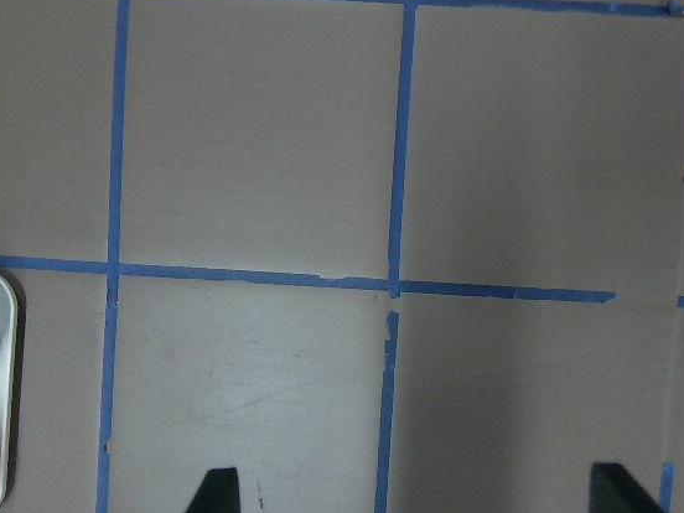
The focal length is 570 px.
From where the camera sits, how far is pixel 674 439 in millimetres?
470

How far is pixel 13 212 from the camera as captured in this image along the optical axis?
0.508 meters

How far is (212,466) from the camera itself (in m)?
0.498

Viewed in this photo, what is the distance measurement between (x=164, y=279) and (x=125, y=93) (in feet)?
0.529

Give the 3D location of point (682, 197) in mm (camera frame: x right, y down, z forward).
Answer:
(283, -49, 468)

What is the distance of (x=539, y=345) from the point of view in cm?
47.7

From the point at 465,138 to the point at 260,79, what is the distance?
7.04 inches

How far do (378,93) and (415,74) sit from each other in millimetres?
35

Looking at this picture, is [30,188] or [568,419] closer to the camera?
[568,419]

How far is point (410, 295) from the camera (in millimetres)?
485

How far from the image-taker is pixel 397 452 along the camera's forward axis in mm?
486

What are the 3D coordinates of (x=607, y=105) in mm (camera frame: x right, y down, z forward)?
(221, -125, 472)

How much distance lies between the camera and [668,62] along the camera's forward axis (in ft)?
1.536

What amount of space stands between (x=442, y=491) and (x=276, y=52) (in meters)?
0.398

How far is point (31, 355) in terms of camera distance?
508 mm

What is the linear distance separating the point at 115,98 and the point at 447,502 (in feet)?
1.464

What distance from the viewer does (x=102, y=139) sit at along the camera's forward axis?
502 mm

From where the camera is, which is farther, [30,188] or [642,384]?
[30,188]

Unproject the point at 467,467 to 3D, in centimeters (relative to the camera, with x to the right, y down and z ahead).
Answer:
(10.7, 18.1, 48.2)
